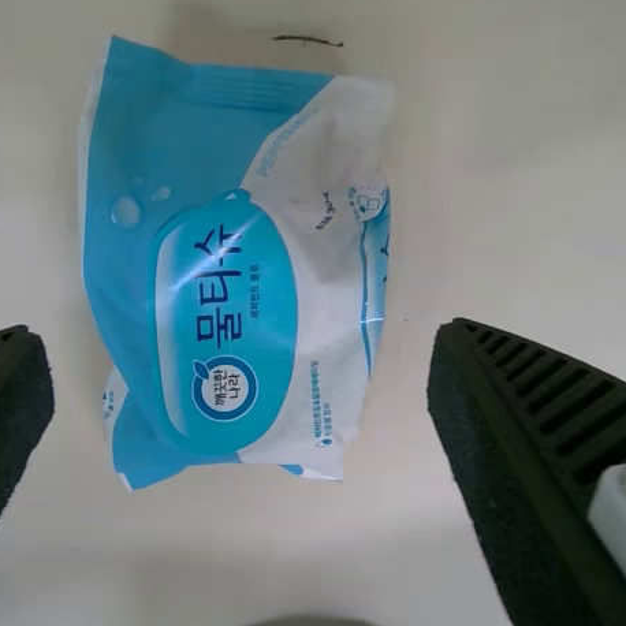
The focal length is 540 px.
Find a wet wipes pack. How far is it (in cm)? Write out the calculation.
Location: (237, 196)
Endpoints: (229, 461), (236, 68)
Size in pixels = √((236 − 229)² + (461 − 68)²) = 393 px
Actual size ≈ 10.9 cm
Depth = focal length × actual size / size in pixels = 540 × 10.9 / 393 = 15.0 cm
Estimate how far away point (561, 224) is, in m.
0.196
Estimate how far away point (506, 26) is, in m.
0.174
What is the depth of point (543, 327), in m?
0.208
